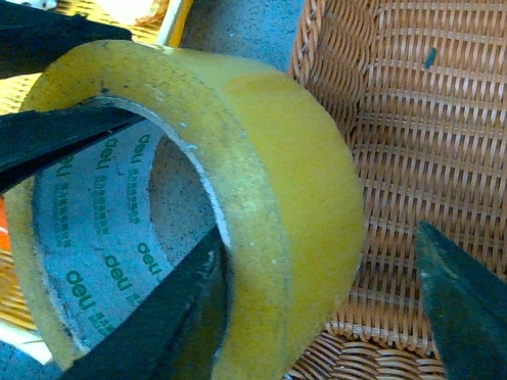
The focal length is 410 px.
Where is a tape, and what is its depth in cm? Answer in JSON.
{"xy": [234, 149], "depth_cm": 8.9}
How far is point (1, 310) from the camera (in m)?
0.272
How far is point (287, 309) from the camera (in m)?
0.087
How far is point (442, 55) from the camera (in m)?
0.268
